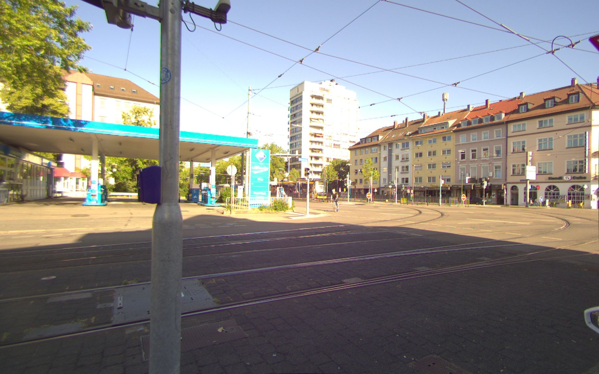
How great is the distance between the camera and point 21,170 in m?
25.9

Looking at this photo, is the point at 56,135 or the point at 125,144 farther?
the point at 125,144

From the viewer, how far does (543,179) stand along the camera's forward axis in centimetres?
4970

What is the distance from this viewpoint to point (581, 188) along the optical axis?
45652 mm

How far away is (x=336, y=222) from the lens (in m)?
13.0

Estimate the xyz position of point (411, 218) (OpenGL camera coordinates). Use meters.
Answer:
(5.44, -1.41, -15.18)

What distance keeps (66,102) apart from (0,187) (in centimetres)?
3646

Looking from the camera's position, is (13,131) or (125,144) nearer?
(13,131)

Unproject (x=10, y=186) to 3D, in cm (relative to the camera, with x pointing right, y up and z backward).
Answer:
(-1922, 18, -2029)

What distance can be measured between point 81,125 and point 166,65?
70.0 ft

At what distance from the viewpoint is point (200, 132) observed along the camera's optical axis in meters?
22.0

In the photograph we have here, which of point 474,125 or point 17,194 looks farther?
point 474,125

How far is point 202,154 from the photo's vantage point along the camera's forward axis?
32272 mm

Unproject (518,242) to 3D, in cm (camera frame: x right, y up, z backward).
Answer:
(602, -143, -852)

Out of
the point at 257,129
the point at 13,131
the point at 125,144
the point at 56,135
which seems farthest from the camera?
the point at 257,129

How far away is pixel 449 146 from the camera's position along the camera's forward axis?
64.2 m

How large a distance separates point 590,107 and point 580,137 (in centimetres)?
431

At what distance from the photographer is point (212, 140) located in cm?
2250

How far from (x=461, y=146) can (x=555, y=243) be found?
2358 inches

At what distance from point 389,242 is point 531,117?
5790 cm

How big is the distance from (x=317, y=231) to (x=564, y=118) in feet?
185

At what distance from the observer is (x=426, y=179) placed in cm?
6924

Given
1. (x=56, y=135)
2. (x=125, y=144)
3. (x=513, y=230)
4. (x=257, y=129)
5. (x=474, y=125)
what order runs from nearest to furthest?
(x=513, y=230), (x=56, y=135), (x=125, y=144), (x=257, y=129), (x=474, y=125)
